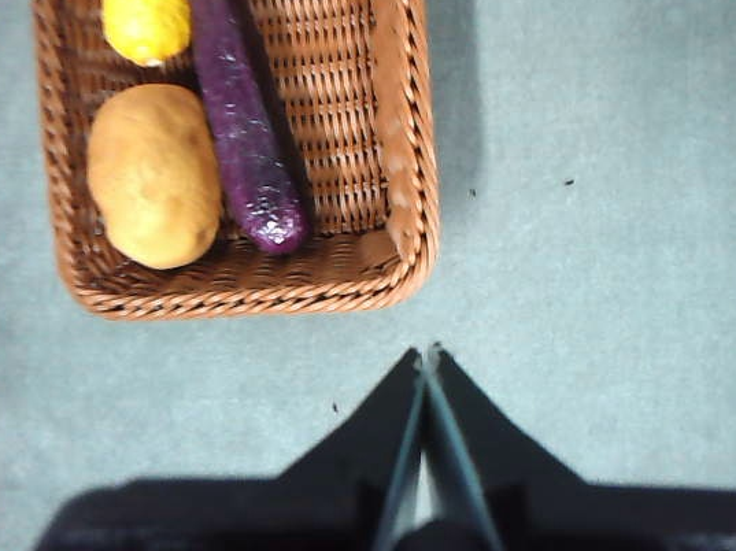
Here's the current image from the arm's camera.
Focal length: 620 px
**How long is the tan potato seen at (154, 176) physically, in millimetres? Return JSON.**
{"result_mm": 87}

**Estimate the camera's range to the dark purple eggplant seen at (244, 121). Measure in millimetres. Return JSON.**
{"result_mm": 305}

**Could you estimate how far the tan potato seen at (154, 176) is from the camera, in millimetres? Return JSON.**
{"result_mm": 285}

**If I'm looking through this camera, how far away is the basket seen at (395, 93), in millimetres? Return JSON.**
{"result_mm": 295}

